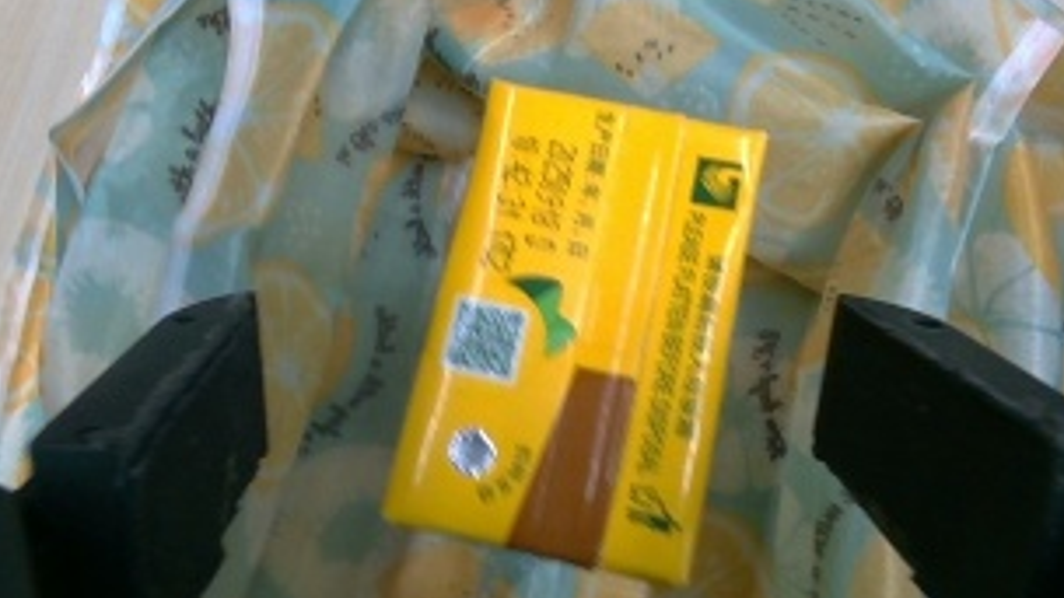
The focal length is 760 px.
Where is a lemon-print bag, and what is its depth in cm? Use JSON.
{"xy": [789, 1], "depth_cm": 16.8}
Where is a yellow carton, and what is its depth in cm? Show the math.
Position in the image: (561, 421)
Edge pixels: (534, 550), (630, 109)
Span in the image = √((630 - 534)² + (550 - 109)²) = 451 px
Real span ≈ 6.1 cm
Distance = focal length × real span / span in the image = 760 × 6.1 / 451 = 10.3 cm
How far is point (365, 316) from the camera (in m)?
0.212
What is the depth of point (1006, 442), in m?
0.069
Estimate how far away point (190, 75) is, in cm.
18.1
